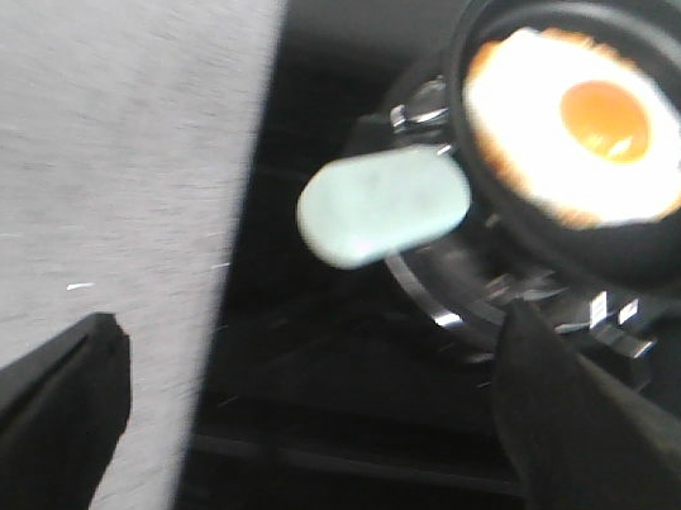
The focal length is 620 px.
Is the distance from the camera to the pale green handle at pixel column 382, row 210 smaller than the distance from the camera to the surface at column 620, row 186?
yes

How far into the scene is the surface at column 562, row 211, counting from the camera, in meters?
around 0.262m

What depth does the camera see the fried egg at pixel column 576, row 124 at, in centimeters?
around 27.6cm

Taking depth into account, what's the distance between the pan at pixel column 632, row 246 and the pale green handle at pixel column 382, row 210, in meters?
around 0.136m

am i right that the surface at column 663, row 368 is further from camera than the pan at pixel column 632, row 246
yes

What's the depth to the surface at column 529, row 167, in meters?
around 0.264m

